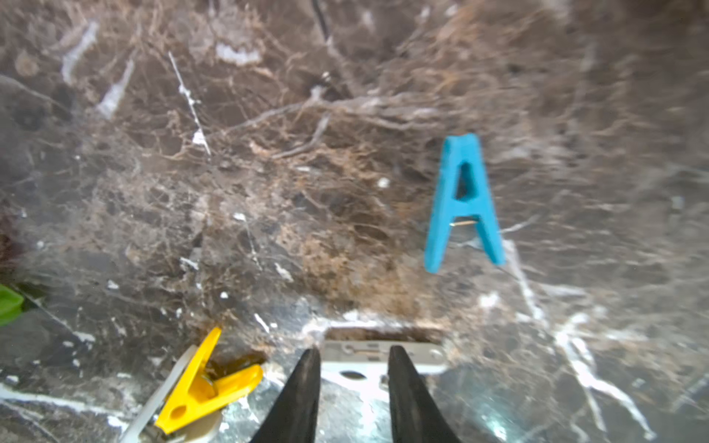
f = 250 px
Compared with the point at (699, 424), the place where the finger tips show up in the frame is higher.
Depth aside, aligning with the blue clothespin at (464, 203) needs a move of 4.0 cm to the right and 5.2 cm up.
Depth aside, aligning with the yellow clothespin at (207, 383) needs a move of 7.1 cm to the left and 3.2 cm down.
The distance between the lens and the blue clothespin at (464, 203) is 9.1 cm.
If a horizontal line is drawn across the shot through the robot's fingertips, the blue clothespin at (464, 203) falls above it.
